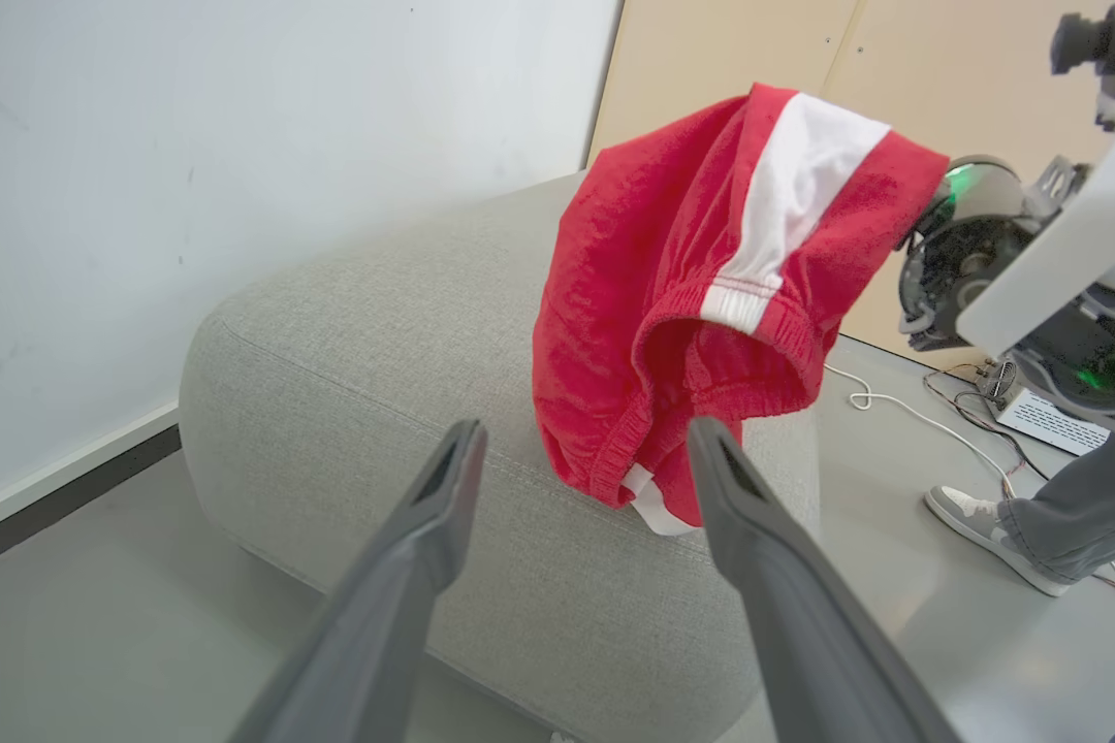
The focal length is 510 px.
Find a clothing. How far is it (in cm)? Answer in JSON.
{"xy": [737, 218], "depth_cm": 18.3}
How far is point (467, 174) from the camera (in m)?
1.032
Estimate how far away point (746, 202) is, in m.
0.182
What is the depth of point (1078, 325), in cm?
16.6
